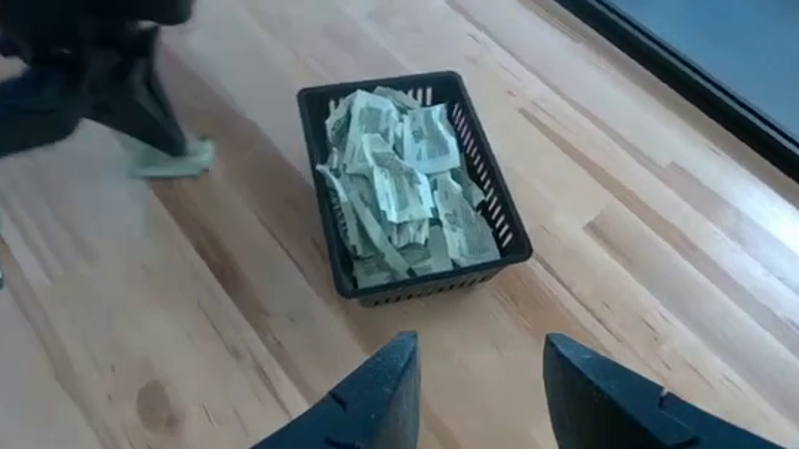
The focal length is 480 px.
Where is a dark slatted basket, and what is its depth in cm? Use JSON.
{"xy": [436, 88], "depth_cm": 33.8}
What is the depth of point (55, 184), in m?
0.325
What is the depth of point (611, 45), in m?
0.457
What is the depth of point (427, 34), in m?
0.435
